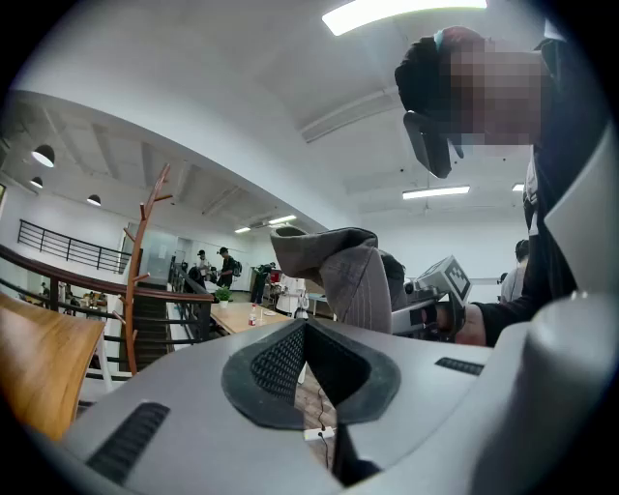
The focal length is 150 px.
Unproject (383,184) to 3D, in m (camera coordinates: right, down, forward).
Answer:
(1.417, -1.188, 2.439)

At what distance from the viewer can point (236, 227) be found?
531.0cm

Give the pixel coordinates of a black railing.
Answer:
(87, 281)

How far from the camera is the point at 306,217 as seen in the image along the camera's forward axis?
1.86 m

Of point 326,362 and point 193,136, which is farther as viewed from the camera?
point 193,136

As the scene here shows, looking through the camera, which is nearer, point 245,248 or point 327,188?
point 327,188

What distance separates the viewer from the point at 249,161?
3.939 ft

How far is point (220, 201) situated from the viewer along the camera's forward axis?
380.8 centimetres

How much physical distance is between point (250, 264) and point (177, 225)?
299.4 centimetres

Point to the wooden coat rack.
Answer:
(136, 254)

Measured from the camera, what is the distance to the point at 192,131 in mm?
764

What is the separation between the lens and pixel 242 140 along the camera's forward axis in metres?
1.14

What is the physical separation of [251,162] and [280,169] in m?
0.37

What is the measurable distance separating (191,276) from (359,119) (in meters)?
2.96

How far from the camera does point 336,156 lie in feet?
6.73

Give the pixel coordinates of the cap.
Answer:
(347, 275)

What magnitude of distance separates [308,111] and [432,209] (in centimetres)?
300.4

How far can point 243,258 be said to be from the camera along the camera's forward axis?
5.33 metres

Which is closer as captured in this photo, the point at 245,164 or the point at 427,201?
the point at 245,164

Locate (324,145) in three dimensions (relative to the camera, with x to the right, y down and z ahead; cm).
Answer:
(24.1, -149.8, 188.2)
